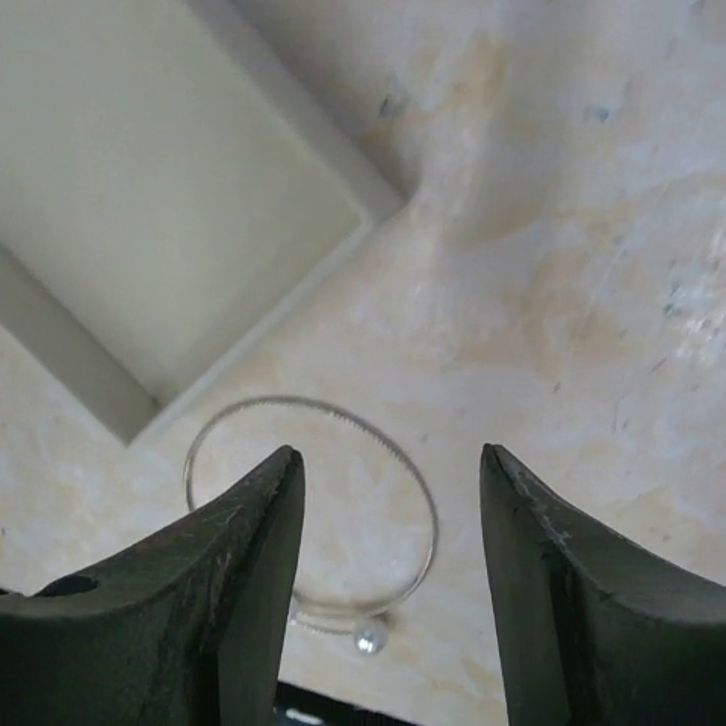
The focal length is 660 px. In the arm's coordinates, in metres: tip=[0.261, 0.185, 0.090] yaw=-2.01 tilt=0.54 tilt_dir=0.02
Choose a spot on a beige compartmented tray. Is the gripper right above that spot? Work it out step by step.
Beige compartmented tray: at (99, 132)
Where the gripper would land: (453, 345)
Offset right in the picture ~ -0.120 m
Offset up in the picture ~ 0.065 m
Picture right, in the arm's axes = (cos(yaw), sin(yaw)) = (cos(-2.01), sin(-2.01)) = (-0.425, -0.905)
Picture up, in the arm's axes = (-sin(yaw), cos(yaw)) = (0.905, -0.425)
Move = offset right * picture right + offset up * picture up = -0.120 * (-0.425, -0.905) + 0.065 * (0.905, -0.425) = (0.110, 0.081) m
Goal = tip + move = (0.261, 0.185) + (0.110, 0.081) = (0.371, 0.266) m
Distance to move = sqrt(0.110**2 + 0.081**2) = 0.137 m
Lined up (within 0.02 m)? 0.137 >= 0.02, so no
